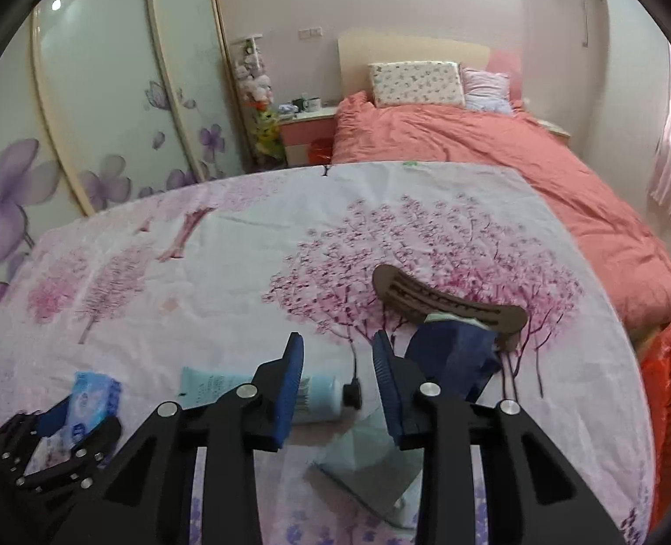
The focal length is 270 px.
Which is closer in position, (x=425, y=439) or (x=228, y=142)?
(x=425, y=439)

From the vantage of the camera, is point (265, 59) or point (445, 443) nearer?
point (445, 443)

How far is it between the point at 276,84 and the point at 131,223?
6.460 ft

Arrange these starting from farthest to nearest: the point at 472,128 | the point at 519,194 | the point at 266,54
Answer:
the point at 266,54 → the point at 472,128 → the point at 519,194

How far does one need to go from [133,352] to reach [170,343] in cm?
4.1

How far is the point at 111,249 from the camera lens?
284mm

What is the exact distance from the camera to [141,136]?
91.9cm

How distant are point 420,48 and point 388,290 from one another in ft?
6.91

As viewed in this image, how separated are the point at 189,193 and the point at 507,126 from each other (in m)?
1.75

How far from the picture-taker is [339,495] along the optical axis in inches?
3.96

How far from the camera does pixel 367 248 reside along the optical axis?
0.22 meters

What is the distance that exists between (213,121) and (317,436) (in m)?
1.97

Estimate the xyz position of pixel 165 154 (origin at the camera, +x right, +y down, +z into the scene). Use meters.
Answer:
(-0.898, -0.619, 1.118)

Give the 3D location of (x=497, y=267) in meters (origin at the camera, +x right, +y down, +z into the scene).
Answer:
(0.131, -0.004, 0.191)

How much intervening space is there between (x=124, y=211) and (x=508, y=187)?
1.973ft

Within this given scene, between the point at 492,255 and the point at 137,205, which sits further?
the point at 137,205

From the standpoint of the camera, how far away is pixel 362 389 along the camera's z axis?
14.2 centimetres

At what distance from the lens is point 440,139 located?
1.07 m

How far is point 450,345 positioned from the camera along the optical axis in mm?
108

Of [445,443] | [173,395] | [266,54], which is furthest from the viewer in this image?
[266,54]

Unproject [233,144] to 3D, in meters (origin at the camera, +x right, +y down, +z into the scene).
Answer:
(-0.802, -1.000, 1.837)

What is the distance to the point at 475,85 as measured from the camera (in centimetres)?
142.2

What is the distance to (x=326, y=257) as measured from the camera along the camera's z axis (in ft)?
0.72
